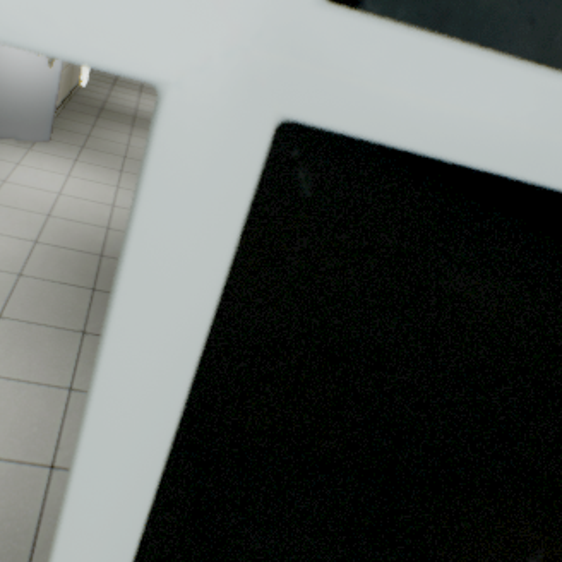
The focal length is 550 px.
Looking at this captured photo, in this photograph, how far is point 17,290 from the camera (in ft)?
10.9

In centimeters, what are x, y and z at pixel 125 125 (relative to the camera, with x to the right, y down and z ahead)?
(-219, -218, 731)

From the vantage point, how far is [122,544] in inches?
19.8

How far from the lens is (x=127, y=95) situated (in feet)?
29.4

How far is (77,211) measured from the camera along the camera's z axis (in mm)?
4560

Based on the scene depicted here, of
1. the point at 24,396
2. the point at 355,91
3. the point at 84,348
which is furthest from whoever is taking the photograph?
the point at 84,348

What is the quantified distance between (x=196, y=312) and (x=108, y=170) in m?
5.68

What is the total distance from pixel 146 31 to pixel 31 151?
5.84 meters

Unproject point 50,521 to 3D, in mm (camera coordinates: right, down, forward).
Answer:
(-928, 956, 2172)

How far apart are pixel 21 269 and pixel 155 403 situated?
354 cm

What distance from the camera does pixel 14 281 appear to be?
3.39m

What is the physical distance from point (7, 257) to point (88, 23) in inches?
149

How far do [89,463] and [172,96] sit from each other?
31cm

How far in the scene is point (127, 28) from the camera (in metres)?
0.29

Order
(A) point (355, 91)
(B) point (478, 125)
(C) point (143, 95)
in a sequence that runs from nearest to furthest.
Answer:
(A) point (355, 91) < (B) point (478, 125) < (C) point (143, 95)

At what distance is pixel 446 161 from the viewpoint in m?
0.40

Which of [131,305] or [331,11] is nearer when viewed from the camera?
[331,11]

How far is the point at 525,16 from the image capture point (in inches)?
14.1

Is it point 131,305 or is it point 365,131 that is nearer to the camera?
point 365,131

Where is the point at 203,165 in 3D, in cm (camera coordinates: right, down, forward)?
(-5, -7, 34)

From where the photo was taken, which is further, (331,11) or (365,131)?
(365,131)

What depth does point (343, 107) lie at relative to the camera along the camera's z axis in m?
0.34

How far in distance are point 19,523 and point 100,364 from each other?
213 centimetres
